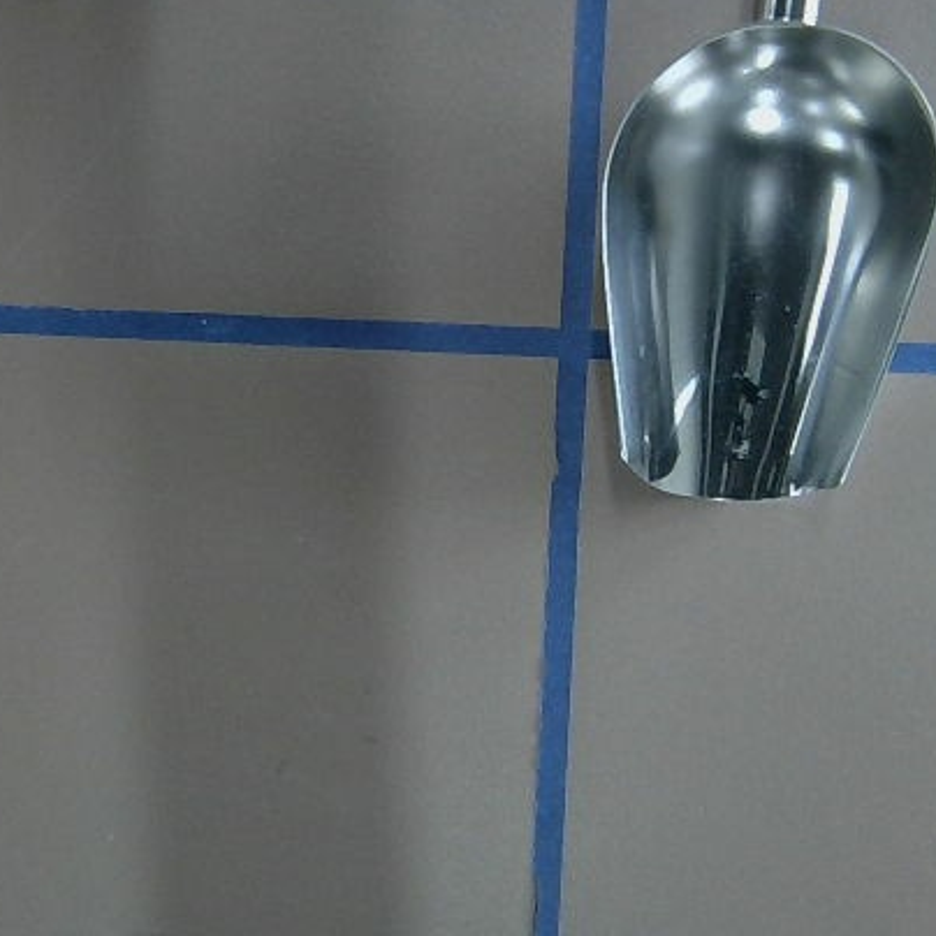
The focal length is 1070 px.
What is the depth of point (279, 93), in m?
0.366
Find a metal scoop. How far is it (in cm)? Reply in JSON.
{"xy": [772, 172], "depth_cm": 32.1}
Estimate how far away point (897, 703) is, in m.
0.355
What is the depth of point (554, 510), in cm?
36.2
